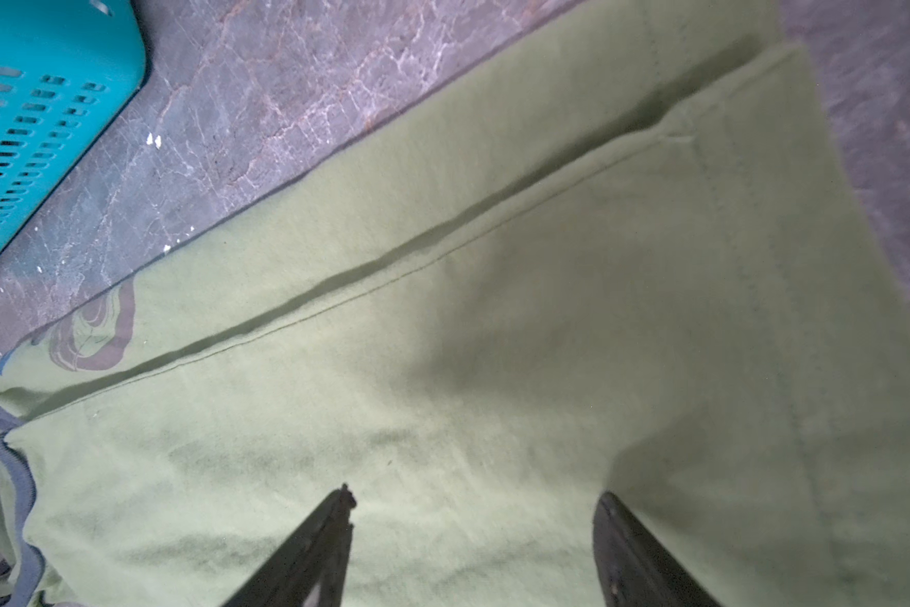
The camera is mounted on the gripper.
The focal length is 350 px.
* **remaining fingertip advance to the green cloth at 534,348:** 0.038 meters.
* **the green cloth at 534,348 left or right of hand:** Right.
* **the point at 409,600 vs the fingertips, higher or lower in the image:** Lower.
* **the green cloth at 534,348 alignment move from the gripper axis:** 0.018 meters right and 0.024 meters up.
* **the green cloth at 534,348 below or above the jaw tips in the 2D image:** Above.
